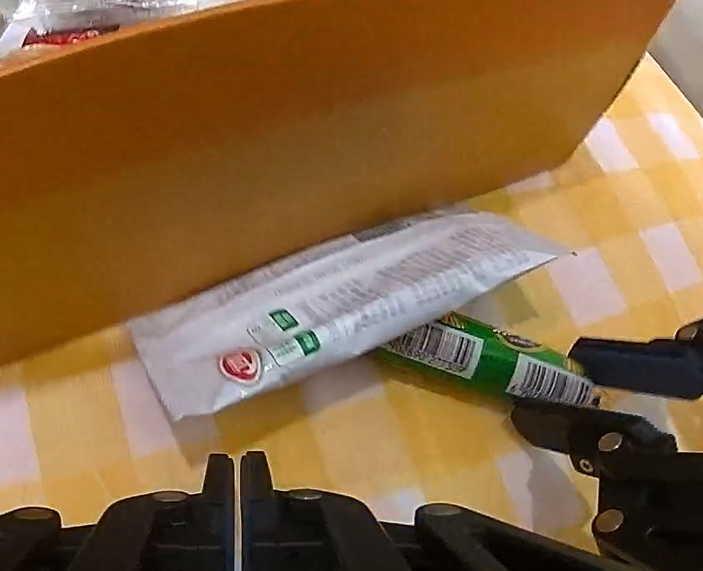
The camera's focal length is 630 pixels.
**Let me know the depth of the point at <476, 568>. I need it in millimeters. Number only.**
78

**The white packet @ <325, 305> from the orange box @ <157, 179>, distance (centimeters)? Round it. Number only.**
6

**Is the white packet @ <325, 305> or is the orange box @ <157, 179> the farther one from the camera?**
white packet

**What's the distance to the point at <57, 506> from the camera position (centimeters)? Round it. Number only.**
16

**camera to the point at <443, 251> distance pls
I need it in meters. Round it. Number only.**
0.20

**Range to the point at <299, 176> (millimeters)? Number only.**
170

